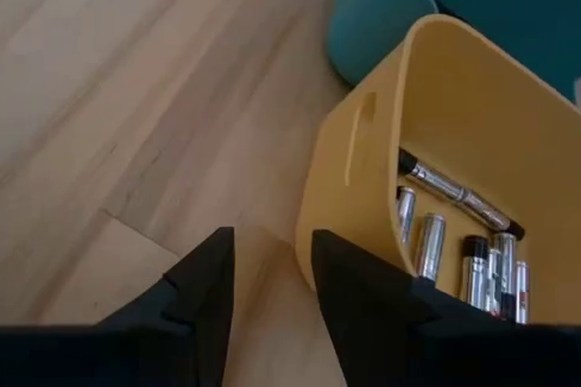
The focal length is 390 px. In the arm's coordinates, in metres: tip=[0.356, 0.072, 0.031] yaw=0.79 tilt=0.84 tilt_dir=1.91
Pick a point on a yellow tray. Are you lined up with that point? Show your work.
Yellow tray: pixel (359, 167)
Where the gripper would land if lowered straight down: (226, 262)
Error right in the picture ≈ 0.020 m
Error up in the picture ≈ 0.021 m
Picture right, in the arm's axes = (cos(yaw), sin(yaw)) = (cos(0.79), sin(0.79)) = (0.704, 0.710)
Picture up, in the arm's axes = (-sin(yaw), cos(yaw)) = (-0.710, 0.704)
Move = error right × picture right + error up × picture up = 0.020 × (0.704, 0.710) + 0.021 × (-0.710, 0.704) = (-0.001, 0.029) m
Goal = tip + move = (0.356, 0.072) + (-0.001, 0.029) = (0.355, 0.101) m
Distance to move = √((-0.001)² + 0.029²) = 0.029 m
Lined up (within 0.02 m)? 0.029 ≥ 0.02, so no
